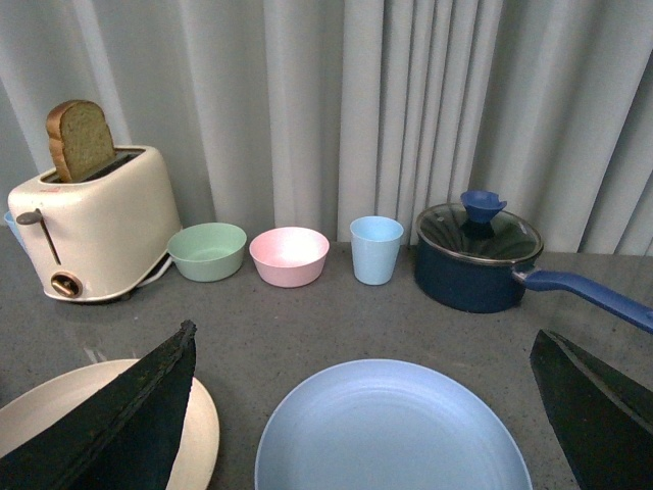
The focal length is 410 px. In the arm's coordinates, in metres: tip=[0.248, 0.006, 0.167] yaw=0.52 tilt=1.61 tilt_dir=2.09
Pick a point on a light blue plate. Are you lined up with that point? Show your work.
Light blue plate: pixel (392, 434)
Spot straight below the gripper: below the picture
Gap right in the picture ≈ 0.046 m
Gap up in the picture ≈ 0.179 m
Picture right, in the arm's axes = (cos(yaw), sin(yaw)) = (cos(0.52), sin(0.52)) = (0.868, 0.497)
Picture up, in the arm's axes = (-sin(yaw), cos(yaw)) = (-0.497, 0.868)
Move = gap right × picture right + gap up × picture up = 0.046 × (0.868, 0.497) + 0.179 × (-0.497, 0.868) = (-0.049, 0.178) m
Goal = tip + move = (0.248, 0.006) + (-0.049, 0.178) = (0.199, 0.184) m
Length of the move = √((-0.049)² + 0.178²) = 0.185 m
Lined up (within 0.02 m)? 0.185 ≥ 0.02, so no
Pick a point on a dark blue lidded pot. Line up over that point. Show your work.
Dark blue lidded pot: pixel (480, 256)
Spot straight below the gripper: below the picture
Gap right in the picture ≈ 0.175 m
Gap up in the picture ≈ 0.366 m
Picture right, in the arm's axes = (cos(yaw), sin(yaw)) = (cos(0.52), sin(0.52)) = (0.868, 0.497)
Picture up, in the arm's axes = (-sin(yaw), cos(yaw)) = (-0.497, 0.868)
Move = gap right × picture right + gap up × picture up = 0.175 × (0.868, 0.497) + 0.366 × (-0.497, 0.868) = (-0.030, 0.405) m
Goal = tip + move = (0.248, 0.006) + (-0.030, 0.405) = (0.218, 0.411) m
Length of the move = √((-0.030)² + 0.405²) = 0.406 m
Lined up before moving (within 0.02 m)? 0.406 ≥ 0.02, so no
